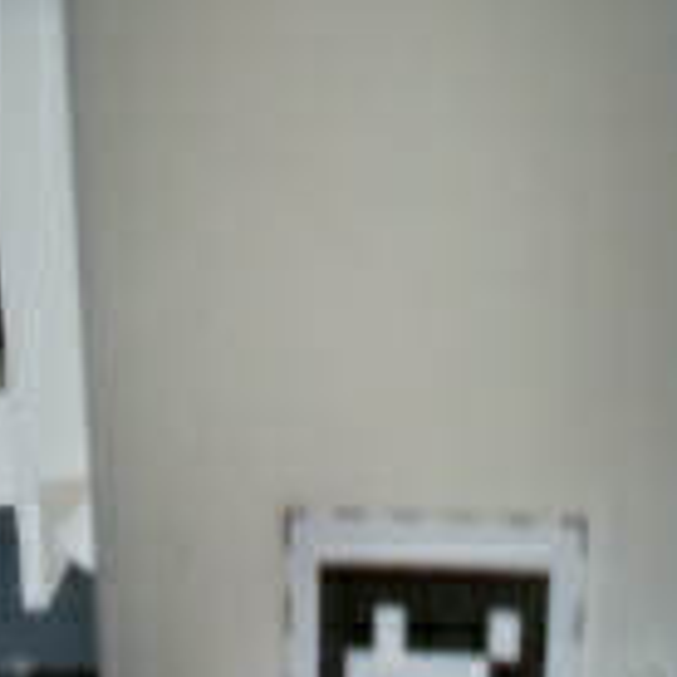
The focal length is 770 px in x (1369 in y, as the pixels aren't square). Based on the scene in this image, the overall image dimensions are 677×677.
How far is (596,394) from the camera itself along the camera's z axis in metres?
0.06

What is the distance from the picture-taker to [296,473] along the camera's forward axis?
0.06 m

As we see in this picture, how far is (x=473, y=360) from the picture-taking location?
0.203 feet

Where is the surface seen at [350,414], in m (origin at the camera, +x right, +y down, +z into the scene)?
(0.001, 0.003, 0.063)

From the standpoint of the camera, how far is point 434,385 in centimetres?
6.2

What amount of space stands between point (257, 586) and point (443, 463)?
1.7 centimetres

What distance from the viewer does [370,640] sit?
0.216ft

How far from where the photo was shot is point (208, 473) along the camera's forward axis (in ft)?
0.21

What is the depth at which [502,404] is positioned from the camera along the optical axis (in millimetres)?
62

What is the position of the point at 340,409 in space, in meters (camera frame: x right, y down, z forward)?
(0.000, 0.003, 0.063)

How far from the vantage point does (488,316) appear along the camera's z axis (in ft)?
0.20

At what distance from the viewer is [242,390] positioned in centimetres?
6.3

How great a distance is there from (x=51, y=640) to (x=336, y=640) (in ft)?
0.77

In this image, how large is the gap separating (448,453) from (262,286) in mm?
17

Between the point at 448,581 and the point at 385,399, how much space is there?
10 millimetres

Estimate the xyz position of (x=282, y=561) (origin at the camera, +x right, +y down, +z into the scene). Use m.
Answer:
(-0.005, 0.010, 0.065)
